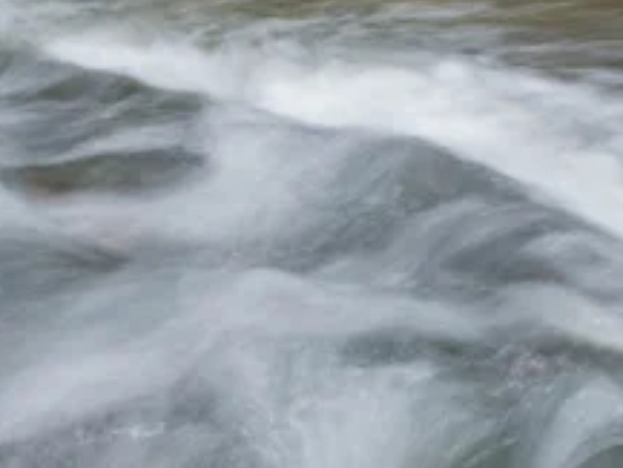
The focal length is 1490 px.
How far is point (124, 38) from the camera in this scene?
16.7 feet

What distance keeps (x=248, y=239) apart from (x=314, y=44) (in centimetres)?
150

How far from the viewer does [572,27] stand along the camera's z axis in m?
5.46

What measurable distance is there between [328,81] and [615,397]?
207 cm

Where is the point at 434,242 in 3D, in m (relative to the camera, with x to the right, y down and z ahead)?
(0.31, 0.02, 3.71)

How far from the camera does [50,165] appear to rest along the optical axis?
13.5ft

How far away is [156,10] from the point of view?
5338 mm

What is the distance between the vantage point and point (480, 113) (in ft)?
14.9

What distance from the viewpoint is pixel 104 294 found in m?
3.39

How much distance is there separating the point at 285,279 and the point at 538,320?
599 mm

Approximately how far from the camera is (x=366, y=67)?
16.1 ft

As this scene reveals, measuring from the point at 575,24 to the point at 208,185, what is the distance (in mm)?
2033

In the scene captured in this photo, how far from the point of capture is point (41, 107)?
4497 millimetres

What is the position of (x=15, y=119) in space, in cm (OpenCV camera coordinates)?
(-87, -34, 440)

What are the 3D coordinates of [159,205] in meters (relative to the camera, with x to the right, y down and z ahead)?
(-0.40, -0.07, 3.89)

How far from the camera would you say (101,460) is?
277cm
